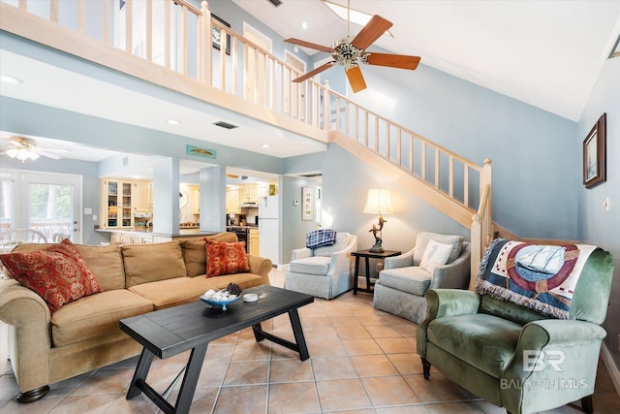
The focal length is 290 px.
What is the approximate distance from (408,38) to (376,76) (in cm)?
168

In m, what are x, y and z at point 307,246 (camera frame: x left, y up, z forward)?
(0.04, -0.65, 4.65)

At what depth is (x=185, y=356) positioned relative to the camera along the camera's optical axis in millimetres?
2342

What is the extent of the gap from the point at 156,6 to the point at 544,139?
6.33 meters

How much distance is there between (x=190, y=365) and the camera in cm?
163

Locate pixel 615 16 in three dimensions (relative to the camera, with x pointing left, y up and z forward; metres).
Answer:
(-1.95, 1.21, 1.82)

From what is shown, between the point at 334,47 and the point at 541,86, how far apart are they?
8.47 ft

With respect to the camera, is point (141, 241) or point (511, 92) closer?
point (511, 92)

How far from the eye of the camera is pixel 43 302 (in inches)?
73.1

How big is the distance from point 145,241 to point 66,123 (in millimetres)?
2188

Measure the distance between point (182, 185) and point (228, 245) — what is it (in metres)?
5.07

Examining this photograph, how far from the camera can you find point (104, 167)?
6.27 meters

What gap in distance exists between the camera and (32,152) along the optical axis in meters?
3.83

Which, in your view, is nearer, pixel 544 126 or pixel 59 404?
pixel 59 404

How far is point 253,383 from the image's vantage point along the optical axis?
77.2 inches

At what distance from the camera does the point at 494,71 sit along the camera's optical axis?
360cm

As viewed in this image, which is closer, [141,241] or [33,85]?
[33,85]

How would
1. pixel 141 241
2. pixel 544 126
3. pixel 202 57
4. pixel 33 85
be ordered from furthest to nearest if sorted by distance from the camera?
1. pixel 141 241
2. pixel 544 126
3. pixel 202 57
4. pixel 33 85

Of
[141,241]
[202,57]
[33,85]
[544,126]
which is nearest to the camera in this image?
[33,85]

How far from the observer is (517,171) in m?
4.25

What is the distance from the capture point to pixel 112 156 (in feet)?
19.1

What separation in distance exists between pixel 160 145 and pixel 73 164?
143 inches

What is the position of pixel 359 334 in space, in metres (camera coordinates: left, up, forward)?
(-0.48, -1.23, 2.75)
